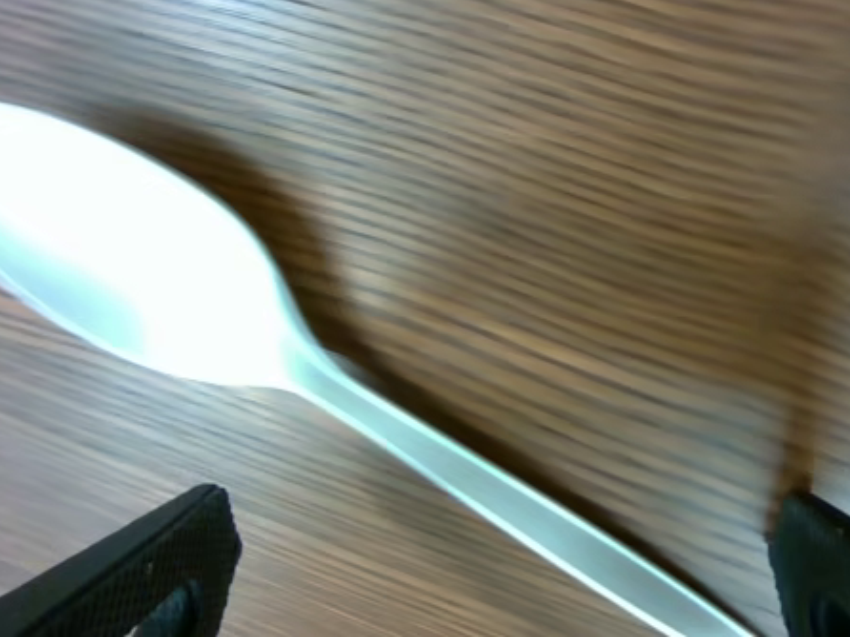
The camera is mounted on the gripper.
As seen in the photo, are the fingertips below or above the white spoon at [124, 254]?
below
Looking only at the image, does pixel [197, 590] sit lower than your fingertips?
yes
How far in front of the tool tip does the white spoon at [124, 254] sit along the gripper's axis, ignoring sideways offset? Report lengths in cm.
1.9 cm
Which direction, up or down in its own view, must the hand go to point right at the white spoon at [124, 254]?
up
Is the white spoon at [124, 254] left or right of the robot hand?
left
